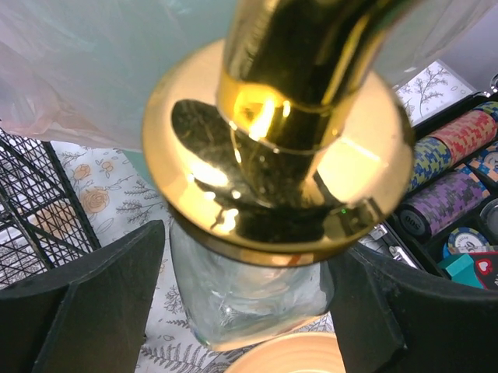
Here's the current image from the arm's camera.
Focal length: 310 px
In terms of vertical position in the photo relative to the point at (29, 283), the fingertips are further up.
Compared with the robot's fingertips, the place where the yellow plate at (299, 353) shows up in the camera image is lower.
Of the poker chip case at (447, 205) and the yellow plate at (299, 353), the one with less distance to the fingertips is the yellow plate.
